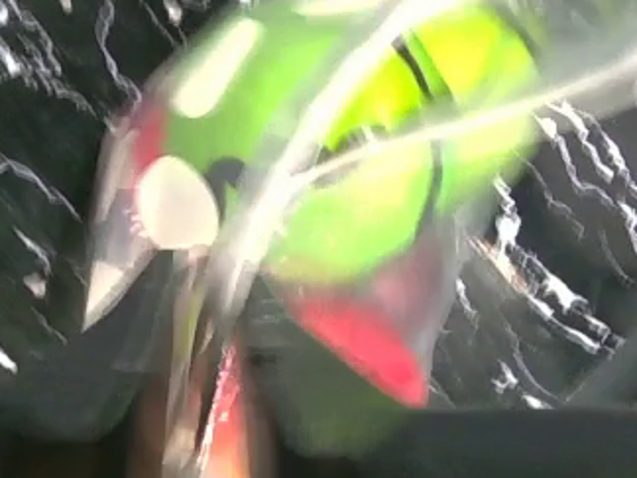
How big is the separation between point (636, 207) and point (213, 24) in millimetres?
230

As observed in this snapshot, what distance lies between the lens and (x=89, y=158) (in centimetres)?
32.3

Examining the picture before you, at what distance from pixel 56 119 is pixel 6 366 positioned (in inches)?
4.20

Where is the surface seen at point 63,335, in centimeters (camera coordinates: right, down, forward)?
(-10.7, 4.1, 31.5)

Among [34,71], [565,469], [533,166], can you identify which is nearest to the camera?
[565,469]

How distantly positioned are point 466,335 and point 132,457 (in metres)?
0.309

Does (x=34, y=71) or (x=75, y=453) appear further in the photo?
(x=34, y=71)

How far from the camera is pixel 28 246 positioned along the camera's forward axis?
0.312 metres

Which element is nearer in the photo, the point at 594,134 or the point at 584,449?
the point at 584,449

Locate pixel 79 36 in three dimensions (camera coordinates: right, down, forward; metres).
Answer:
(-0.106, -0.090, 0.324)

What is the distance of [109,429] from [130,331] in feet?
0.115

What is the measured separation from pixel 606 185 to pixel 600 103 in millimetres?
42

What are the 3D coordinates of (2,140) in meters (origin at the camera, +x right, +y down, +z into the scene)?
(-0.135, -0.042, 0.311)

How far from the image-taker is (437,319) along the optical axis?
36.7cm

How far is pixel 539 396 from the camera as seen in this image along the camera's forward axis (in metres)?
0.383

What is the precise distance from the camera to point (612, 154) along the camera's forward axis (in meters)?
0.405

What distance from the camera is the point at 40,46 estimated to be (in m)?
0.319

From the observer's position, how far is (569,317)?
39.1 cm

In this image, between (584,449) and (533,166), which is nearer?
(584,449)

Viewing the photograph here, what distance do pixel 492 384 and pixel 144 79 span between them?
21.3 cm

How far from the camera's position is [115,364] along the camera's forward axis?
0.298 ft

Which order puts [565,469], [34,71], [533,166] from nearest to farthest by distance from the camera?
[565,469]
[34,71]
[533,166]

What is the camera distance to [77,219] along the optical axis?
0.320 meters
